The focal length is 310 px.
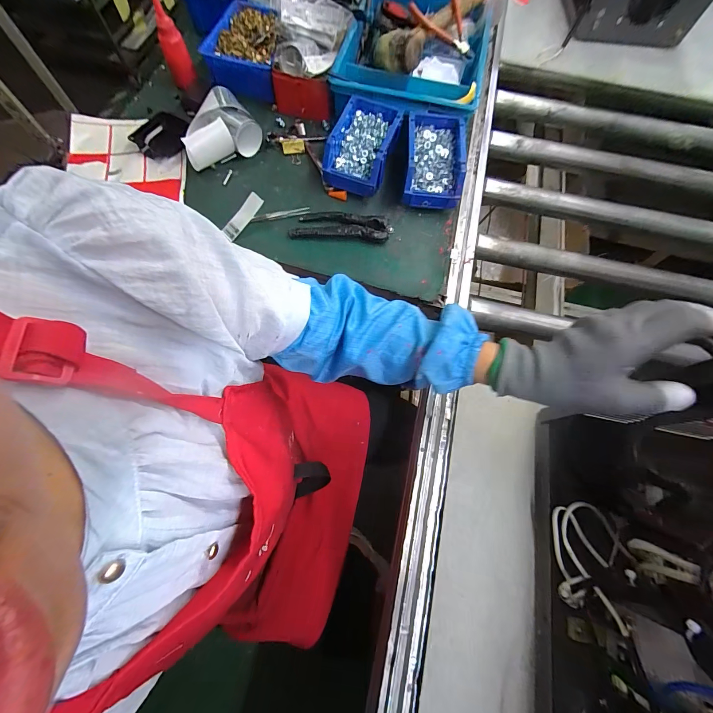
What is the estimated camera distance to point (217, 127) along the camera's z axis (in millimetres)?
548

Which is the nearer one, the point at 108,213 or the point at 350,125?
the point at 108,213

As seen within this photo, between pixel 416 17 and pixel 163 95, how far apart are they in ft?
1.797

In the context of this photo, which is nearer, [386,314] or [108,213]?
[108,213]

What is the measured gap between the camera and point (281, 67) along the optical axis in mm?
598

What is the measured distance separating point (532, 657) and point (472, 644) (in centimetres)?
7.4

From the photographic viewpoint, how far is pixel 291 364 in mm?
344

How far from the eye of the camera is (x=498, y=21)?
2.255 feet

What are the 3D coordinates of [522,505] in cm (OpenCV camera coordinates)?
(23.0, 20.6, 43.1)

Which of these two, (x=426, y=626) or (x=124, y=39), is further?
(x=124, y=39)

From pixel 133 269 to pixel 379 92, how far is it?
24.62 inches

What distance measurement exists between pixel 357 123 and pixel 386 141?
0.063 m

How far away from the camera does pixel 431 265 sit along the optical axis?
53.9cm

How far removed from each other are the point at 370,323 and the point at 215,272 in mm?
156

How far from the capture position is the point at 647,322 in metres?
0.243

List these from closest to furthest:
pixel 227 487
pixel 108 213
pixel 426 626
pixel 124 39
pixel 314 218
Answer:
pixel 108 213, pixel 227 487, pixel 426 626, pixel 314 218, pixel 124 39

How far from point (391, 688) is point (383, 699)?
14 mm

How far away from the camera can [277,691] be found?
1.592 feet

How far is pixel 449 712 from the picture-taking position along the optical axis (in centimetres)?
36.5

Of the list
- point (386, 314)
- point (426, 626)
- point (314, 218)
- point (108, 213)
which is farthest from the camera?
point (314, 218)

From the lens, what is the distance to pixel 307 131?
0.642 meters

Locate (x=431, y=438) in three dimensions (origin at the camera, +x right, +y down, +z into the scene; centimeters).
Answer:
(11.3, 12.5, 47.2)

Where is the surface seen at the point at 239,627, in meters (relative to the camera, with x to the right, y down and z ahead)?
(-0.184, 0.425, 0.488)
